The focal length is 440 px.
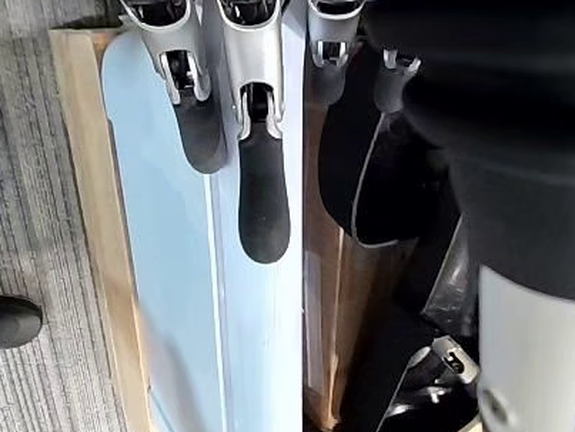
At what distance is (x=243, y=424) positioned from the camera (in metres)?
0.16

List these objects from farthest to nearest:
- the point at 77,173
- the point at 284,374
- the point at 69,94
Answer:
1. the point at 77,173
2. the point at 69,94
3. the point at 284,374

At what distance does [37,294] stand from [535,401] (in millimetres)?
613

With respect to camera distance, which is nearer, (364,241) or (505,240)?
(505,240)

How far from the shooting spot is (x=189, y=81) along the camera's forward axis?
120mm

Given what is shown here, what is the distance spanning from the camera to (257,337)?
14.4 cm

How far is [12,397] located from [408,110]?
68.8 cm

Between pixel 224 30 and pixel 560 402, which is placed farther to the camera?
pixel 224 30

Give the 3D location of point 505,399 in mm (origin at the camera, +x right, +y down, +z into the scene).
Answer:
(37, 31, 78)

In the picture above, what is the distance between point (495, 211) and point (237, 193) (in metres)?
0.08

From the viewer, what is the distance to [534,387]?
73 millimetres

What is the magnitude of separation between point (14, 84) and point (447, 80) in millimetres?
557

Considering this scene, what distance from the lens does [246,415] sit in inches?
6.29

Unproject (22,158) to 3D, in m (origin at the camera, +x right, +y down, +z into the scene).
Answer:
(-0.308, -0.067, 0.516)

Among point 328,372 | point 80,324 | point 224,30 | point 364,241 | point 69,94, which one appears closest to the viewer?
point 224,30

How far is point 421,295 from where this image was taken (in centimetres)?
28.5

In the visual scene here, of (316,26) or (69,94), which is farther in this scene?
(69,94)

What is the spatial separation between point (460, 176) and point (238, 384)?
0.393 feet

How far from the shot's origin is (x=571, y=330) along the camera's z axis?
63 millimetres

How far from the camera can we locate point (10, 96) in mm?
492

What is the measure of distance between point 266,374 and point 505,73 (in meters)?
0.12

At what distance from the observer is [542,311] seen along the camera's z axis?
2.52 inches

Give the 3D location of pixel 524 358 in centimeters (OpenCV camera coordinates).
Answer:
(3.7, 2.2, 7.1)
